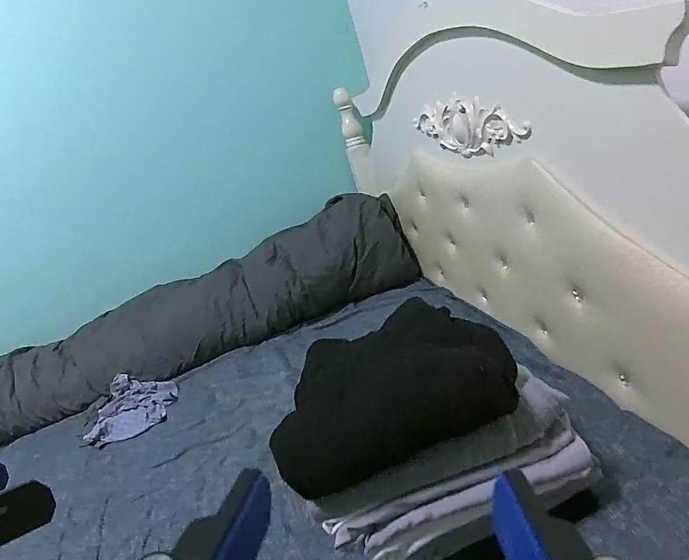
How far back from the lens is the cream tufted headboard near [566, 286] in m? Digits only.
0.61
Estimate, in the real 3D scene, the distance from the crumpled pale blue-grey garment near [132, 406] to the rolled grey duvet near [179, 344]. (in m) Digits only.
0.20
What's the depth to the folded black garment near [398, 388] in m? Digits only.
0.35
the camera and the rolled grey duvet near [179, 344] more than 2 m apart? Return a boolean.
false
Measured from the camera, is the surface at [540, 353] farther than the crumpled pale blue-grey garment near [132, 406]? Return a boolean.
false
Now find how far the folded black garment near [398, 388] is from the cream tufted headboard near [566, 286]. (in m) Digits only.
0.39
